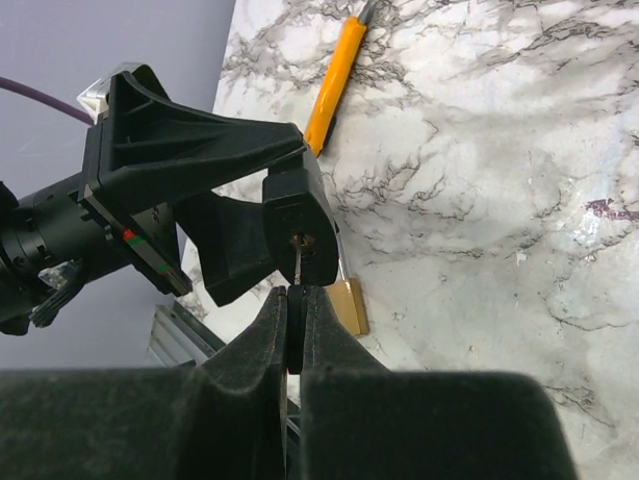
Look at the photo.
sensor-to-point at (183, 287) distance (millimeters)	220
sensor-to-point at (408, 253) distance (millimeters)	295
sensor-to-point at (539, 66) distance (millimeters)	240
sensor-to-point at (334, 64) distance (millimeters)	359
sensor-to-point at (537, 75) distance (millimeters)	241
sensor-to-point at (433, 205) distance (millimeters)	285
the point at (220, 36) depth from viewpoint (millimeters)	632
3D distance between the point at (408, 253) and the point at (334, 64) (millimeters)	183
